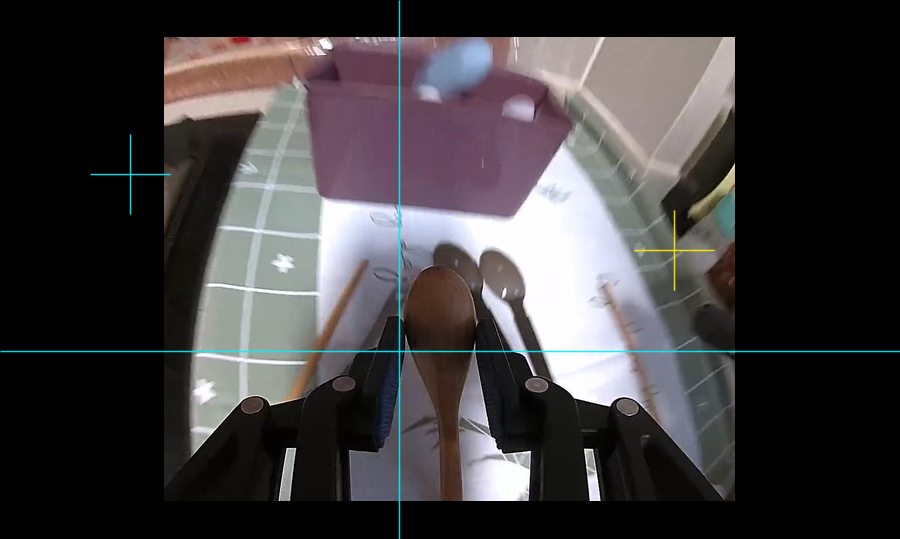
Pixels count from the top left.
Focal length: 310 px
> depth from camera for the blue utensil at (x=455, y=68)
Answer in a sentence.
Along the camera's viewing axis, the blue utensil at (x=455, y=68) is 6.6 inches out.
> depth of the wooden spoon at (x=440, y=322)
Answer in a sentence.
The wooden spoon at (x=440, y=322) has a depth from the camera of 5.0 inches.
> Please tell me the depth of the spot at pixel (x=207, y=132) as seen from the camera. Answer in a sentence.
The spot at pixel (x=207, y=132) is at a depth of 9.4 inches.
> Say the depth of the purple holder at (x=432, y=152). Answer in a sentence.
The distance from the camera to the purple holder at (x=432, y=152) comes out to 7.9 inches.
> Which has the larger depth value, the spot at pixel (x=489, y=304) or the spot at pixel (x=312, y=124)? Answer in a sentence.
Between the spot at pixel (x=489, y=304) and the spot at pixel (x=312, y=124), the greater distance from the camera belongs to the spot at pixel (x=489, y=304).
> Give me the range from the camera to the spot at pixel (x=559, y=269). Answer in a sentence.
The range from the camera to the spot at pixel (x=559, y=269) is 10.0 inches.
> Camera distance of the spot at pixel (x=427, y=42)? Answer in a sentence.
As far as I can tell, the spot at pixel (x=427, y=42) is 12.7 inches from the camera.
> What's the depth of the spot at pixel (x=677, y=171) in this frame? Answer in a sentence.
The spot at pixel (x=677, y=171) appears at a camera distance of 13.2 inches.
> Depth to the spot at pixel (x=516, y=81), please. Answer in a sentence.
The distance between the lens and the spot at pixel (x=516, y=81) is 8.7 inches.
